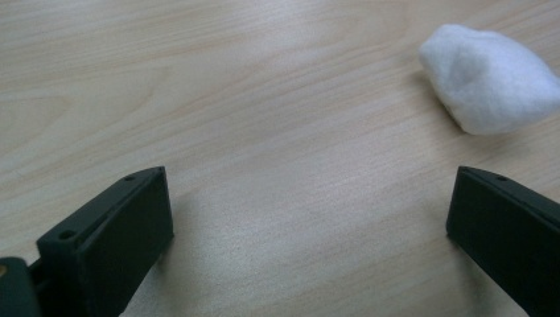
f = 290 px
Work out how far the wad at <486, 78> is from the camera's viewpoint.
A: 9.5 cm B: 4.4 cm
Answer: A
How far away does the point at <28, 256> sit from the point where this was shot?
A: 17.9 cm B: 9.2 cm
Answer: B
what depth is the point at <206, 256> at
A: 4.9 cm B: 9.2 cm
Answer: B
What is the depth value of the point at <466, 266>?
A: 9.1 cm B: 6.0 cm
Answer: A
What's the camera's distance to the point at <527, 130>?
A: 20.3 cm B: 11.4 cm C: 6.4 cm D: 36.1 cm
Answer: B
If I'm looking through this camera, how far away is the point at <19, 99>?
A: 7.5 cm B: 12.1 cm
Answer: B
